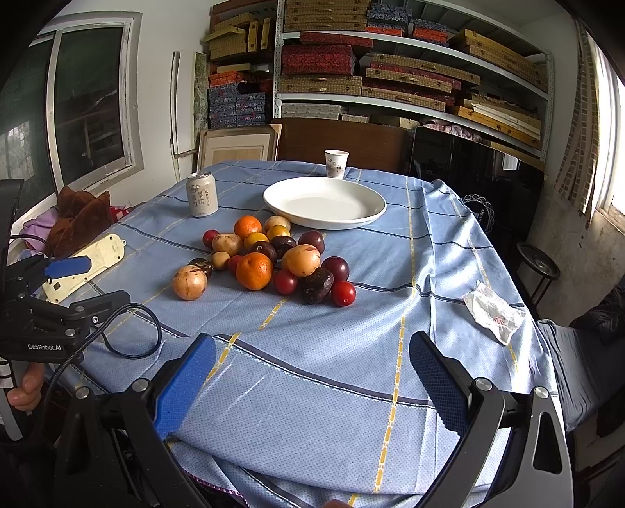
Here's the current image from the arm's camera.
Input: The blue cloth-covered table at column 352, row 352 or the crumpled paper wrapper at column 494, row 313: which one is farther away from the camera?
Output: The crumpled paper wrapper is further away.
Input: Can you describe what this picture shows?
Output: A gripper's two jaws reach toward a table covered with a blue cloth, where a pile of fruit and vegetables sits near a white plate, a can and a paper cup, with loaded shelves behind.
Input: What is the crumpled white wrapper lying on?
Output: The blue tablecloth
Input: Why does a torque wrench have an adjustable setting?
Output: It lets you tighten a bolt to a chosen torque without overtightening it.
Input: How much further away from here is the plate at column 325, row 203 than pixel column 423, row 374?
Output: Around 439 mm deeper.
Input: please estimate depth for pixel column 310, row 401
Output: Its depth is about 176 mm.
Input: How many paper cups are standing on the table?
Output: There is one paper cup on the table.
